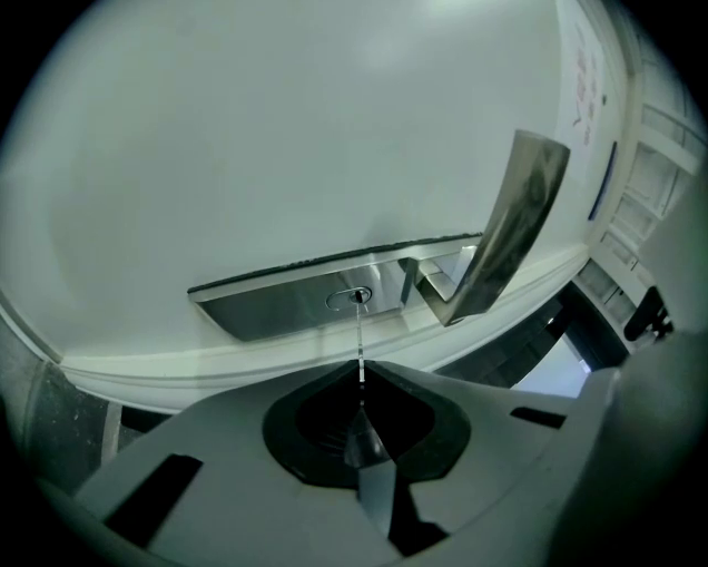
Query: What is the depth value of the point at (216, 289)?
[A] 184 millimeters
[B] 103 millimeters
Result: B
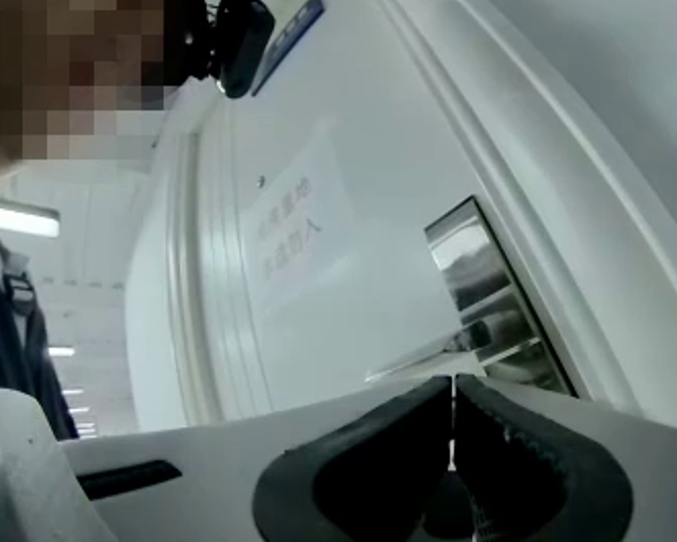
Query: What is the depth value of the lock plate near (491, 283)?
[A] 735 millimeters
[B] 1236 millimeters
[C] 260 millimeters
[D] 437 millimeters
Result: C
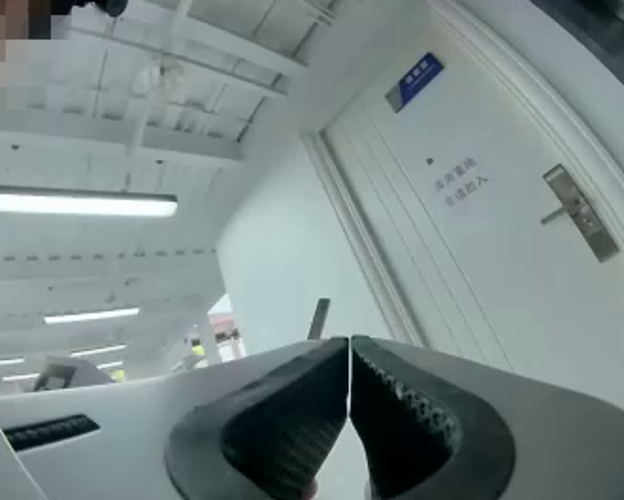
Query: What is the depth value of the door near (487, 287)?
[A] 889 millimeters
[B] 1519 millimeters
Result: A
